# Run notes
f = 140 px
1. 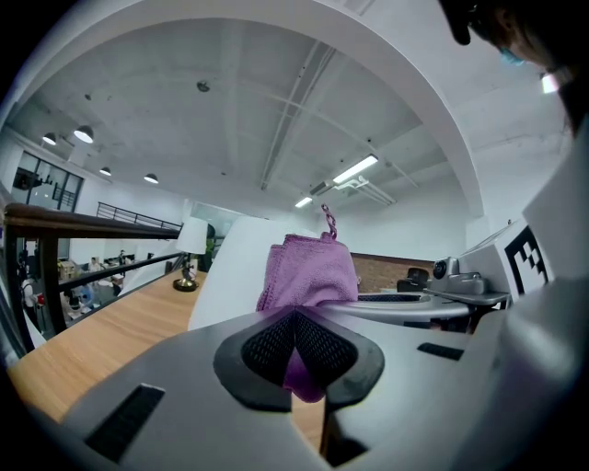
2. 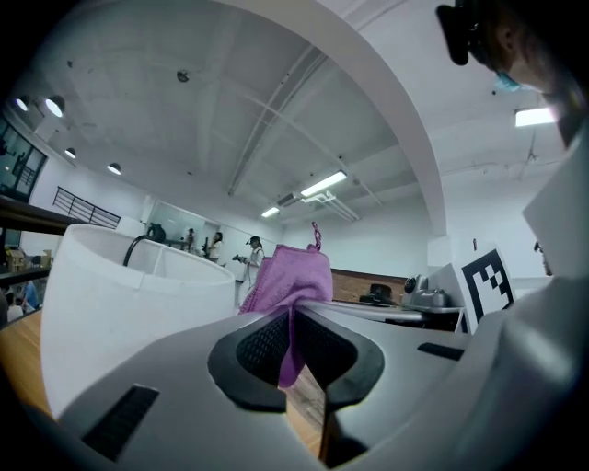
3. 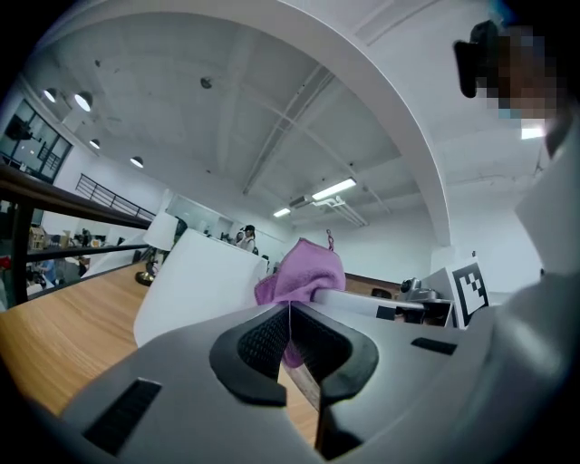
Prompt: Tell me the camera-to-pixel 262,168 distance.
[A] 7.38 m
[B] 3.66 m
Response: [B]

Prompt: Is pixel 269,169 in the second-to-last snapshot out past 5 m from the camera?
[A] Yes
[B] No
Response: [B]

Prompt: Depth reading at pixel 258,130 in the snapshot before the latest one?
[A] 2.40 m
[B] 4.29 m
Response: [A]

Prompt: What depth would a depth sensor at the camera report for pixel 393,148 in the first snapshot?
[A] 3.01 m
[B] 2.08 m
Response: [B]

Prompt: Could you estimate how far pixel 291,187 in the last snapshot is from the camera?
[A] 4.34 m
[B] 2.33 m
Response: [A]

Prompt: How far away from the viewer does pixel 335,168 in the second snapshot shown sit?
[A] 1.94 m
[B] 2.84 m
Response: [B]

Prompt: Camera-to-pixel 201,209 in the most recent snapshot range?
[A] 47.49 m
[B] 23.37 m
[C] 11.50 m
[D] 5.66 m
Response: [D]

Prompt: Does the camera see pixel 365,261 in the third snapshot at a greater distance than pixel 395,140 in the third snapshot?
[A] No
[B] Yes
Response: [B]

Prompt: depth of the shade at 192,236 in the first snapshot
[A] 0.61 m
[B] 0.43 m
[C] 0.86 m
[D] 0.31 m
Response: [A]

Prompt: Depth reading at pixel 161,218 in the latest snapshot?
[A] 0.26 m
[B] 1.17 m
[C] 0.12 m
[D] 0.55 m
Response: [D]

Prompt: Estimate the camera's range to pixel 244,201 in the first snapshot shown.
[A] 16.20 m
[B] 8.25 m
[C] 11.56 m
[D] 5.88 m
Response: [D]

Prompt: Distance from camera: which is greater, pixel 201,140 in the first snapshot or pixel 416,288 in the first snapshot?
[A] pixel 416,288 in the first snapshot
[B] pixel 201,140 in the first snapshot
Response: [B]

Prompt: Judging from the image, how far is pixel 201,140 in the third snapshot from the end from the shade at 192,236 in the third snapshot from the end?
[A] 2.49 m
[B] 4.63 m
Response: [B]

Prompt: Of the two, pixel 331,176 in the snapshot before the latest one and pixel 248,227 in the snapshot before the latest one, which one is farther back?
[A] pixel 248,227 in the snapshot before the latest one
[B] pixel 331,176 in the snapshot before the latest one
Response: [A]

